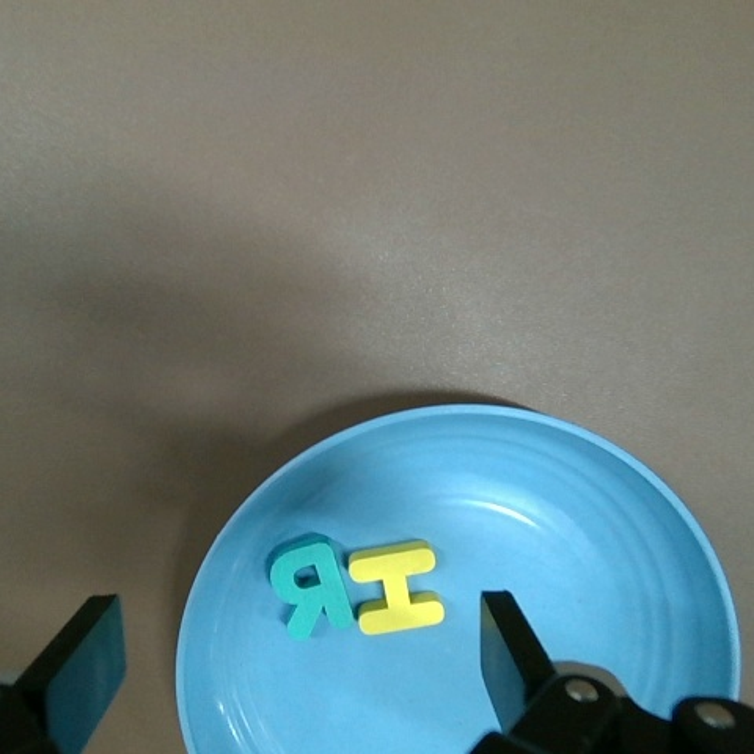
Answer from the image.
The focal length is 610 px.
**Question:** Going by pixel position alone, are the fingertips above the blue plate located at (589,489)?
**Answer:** No.

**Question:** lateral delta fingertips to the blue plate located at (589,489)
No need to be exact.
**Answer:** Something like 4 inches right.

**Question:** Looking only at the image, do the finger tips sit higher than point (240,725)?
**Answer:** Yes.

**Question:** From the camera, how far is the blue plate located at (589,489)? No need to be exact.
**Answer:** The depth is 9 inches.

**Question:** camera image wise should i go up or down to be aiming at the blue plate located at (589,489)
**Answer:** That's a move up.

